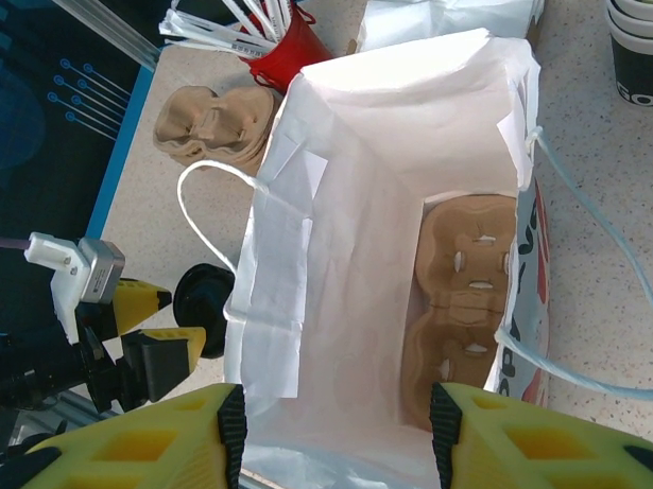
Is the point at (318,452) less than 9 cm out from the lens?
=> No.
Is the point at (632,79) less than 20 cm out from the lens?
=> No.
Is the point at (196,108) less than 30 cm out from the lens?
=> No.
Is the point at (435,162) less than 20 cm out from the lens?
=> No.
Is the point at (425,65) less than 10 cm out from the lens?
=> No.
